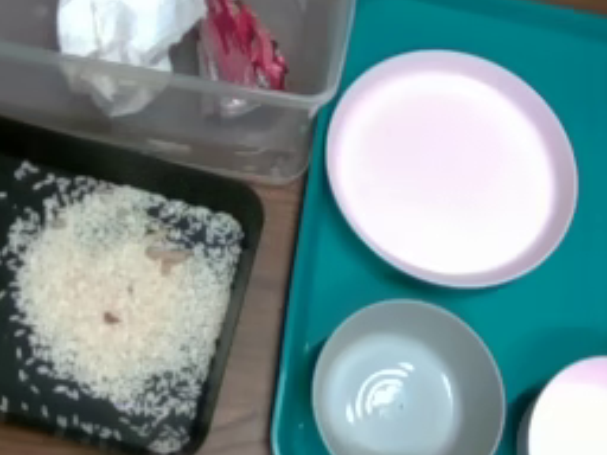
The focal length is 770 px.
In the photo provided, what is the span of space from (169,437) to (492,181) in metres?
0.294

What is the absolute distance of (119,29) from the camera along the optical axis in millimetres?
544

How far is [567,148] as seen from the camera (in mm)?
574

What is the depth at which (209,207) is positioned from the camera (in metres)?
0.534

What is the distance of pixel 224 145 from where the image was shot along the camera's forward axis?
54.5 centimetres

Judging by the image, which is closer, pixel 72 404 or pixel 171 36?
pixel 72 404

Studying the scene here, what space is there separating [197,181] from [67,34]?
145mm

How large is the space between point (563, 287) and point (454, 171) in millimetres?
114

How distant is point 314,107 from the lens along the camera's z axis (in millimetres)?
470

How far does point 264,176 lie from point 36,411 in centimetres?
21.8

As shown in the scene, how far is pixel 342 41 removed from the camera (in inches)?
19.06

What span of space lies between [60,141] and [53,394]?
0.538 feet

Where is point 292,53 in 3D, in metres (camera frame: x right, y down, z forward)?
(-0.009, -0.133, 0.589)

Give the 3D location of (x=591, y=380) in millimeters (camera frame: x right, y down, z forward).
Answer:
(185, 98, 503)

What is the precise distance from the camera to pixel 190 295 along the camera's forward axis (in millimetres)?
511

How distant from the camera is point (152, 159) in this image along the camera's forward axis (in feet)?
1.646

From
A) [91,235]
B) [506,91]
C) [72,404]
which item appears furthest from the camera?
[506,91]

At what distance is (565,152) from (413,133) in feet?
0.366

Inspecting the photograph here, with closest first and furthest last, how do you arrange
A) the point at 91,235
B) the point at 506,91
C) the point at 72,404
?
the point at 72,404, the point at 91,235, the point at 506,91

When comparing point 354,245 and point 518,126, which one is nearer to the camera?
point 354,245

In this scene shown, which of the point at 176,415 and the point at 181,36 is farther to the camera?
the point at 181,36

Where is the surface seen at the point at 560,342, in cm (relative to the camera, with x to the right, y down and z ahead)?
(17.9, 8.1, 54.6)

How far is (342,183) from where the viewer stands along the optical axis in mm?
546
